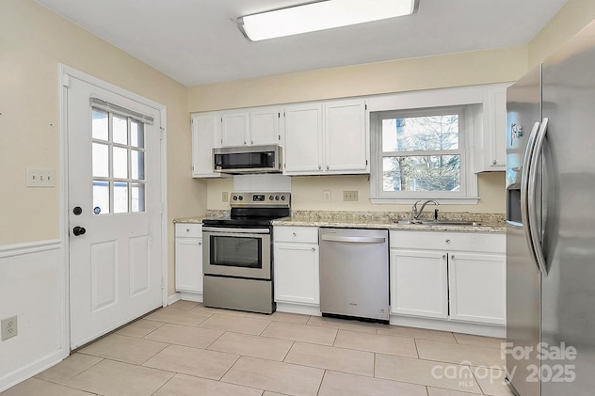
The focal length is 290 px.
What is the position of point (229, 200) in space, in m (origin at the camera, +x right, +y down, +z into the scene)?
(-0.84, 0.04, 3.56)

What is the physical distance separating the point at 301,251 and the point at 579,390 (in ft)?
6.39

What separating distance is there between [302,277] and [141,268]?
1503 millimetres

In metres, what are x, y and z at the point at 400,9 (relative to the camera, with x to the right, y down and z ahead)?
(0.66, -1.20, 1.84)

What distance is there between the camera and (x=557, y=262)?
1.18 meters

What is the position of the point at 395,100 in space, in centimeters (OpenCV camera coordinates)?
(94, -94, 277)

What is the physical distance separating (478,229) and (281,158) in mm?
1893

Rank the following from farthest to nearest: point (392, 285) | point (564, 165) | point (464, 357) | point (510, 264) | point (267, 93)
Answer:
point (267, 93), point (392, 285), point (464, 357), point (510, 264), point (564, 165)

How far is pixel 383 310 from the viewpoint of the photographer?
8.11 ft

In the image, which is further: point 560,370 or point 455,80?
point 455,80

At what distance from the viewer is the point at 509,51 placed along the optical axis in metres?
2.51

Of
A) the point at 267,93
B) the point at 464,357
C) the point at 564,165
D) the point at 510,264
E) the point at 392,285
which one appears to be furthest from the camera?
the point at 267,93

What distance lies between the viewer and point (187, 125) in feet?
11.0

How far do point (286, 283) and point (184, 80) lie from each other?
96.3 inches

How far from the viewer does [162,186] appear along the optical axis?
2945mm

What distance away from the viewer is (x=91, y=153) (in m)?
2.20

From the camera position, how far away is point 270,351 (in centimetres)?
209

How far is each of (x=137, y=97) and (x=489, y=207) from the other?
346cm

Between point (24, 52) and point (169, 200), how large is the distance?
1.60 metres

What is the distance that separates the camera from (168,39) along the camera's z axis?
7.64 ft

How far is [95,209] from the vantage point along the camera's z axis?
224cm

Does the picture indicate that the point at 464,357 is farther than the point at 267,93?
No

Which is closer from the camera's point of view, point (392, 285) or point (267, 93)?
point (392, 285)
